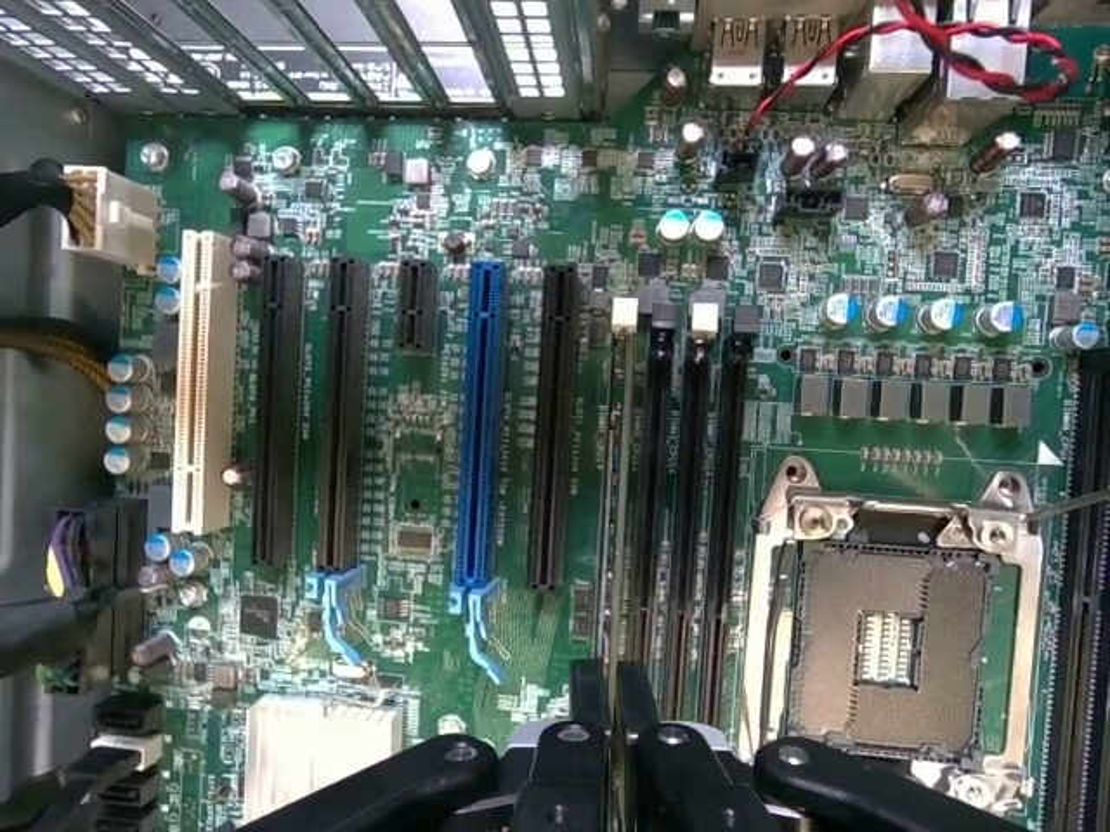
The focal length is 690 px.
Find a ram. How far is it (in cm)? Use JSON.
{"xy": [618, 505], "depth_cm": 19.3}
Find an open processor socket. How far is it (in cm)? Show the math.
Position in the image: (895, 635)
Edge pixels: (748, 619), (1037, 644)
Size in pixels = √((1037 - 748)² + (644 - 619)²) = 290 px
True size ≈ 7.8 cm
Depth = focal length × true size / size in pixels = 690 × 7.8 / 290 = 18.6 cm
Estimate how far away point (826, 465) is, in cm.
18.9
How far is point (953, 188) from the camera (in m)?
0.184
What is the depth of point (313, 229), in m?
0.202
